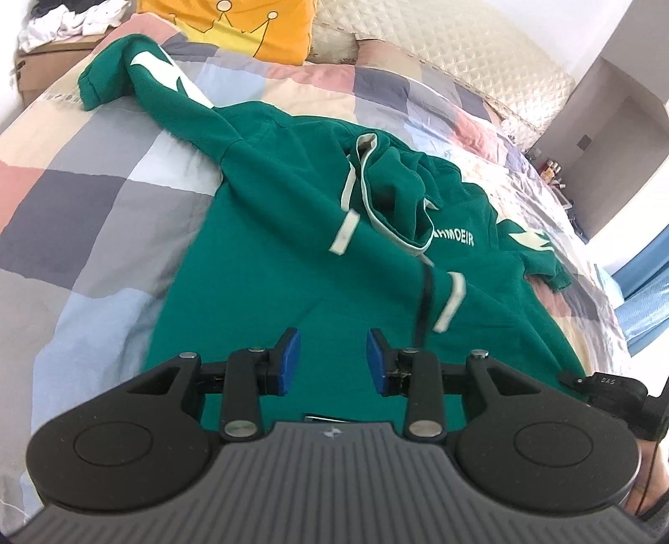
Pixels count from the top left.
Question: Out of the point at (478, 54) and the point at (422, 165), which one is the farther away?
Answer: I'd go with the point at (478, 54).

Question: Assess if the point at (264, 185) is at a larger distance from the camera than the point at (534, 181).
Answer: nope

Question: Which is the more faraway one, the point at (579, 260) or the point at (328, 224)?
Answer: That would be the point at (579, 260).

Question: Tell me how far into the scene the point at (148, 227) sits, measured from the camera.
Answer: The camera is 33.8 cm from the point at (148, 227).

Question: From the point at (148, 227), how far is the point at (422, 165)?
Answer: roughly 50.0 cm

